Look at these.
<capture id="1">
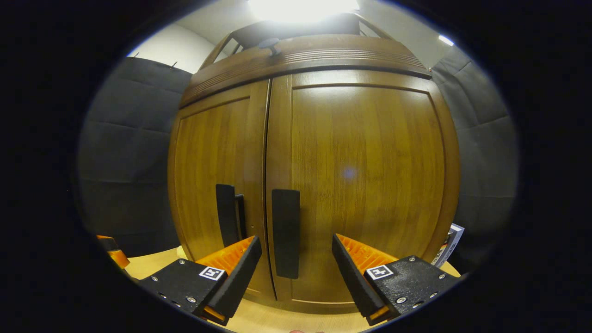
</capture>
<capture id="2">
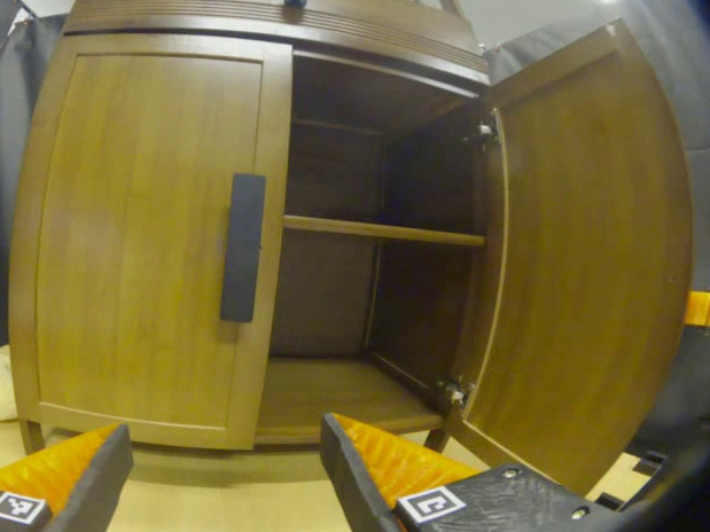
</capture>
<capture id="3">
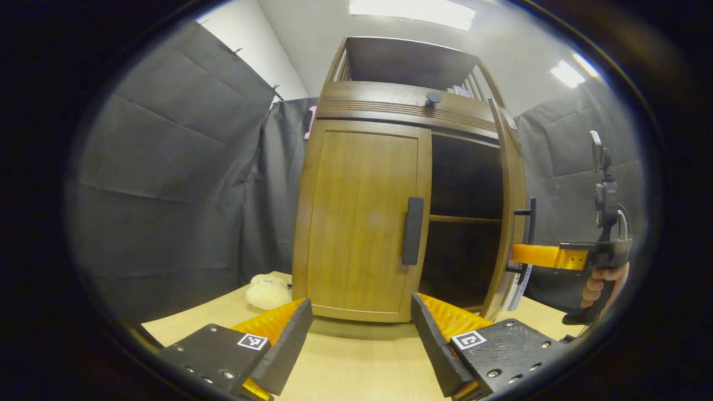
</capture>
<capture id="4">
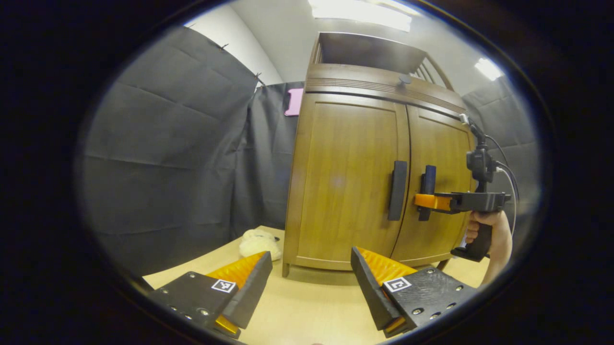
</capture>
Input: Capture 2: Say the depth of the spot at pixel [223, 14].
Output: 0.315 metres
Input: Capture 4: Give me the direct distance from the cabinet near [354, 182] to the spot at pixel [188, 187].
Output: 1.076 metres
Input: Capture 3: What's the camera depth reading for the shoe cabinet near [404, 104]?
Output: 0.331 metres
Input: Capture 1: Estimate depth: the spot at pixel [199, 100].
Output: 0.227 metres
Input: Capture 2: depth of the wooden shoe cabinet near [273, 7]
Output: 0.341 metres
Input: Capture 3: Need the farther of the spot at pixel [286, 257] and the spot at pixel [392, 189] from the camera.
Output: the spot at pixel [286, 257]
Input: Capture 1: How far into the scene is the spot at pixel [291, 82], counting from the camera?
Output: 0.178 metres
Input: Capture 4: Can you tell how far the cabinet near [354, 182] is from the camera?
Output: 0.351 metres
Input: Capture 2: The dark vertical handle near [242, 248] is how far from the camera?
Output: 0.334 metres
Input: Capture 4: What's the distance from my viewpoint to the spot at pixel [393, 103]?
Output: 0.329 metres
